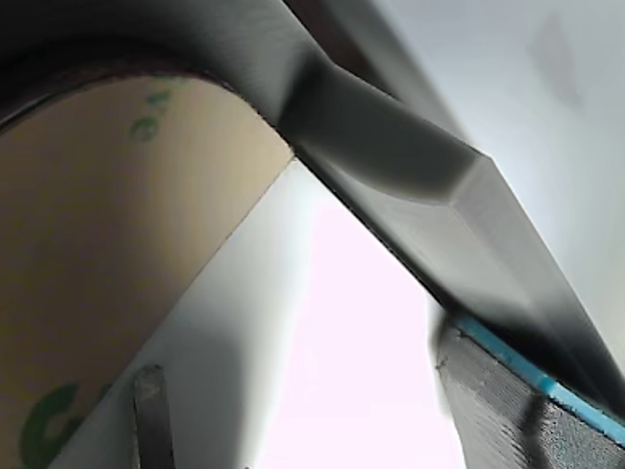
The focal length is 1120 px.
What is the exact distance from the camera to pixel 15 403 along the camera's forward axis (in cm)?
9.7

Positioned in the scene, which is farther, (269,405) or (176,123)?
(269,405)

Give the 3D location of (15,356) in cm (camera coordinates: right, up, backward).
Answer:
(-2.6, -1.1, -9.5)

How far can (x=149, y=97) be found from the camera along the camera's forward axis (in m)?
0.09

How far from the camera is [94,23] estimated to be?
9.1 cm

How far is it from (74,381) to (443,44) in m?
0.21

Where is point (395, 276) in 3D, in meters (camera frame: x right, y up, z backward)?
(0.010, -0.005, -0.133)

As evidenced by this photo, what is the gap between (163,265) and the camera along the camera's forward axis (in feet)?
0.34

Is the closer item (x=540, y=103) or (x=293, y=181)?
(x=293, y=181)

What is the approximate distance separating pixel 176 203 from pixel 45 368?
0.063 ft

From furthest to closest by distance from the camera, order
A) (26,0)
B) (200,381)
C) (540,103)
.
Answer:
(540,103), (200,381), (26,0)

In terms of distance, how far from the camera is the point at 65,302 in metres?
0.10

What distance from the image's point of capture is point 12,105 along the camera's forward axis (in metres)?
0.08

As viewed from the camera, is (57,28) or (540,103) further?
(540,103)

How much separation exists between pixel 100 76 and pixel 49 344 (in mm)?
26

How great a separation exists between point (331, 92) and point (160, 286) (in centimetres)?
2.6

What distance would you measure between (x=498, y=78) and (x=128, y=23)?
0.24 metres

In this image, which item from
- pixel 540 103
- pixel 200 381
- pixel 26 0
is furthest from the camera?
pixel 540 103

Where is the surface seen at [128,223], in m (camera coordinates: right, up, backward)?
(-0.016, 0.001, -0.096)

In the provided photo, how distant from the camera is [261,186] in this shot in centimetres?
10.7

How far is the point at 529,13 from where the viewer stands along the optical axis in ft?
1.02

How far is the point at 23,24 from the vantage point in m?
0.09
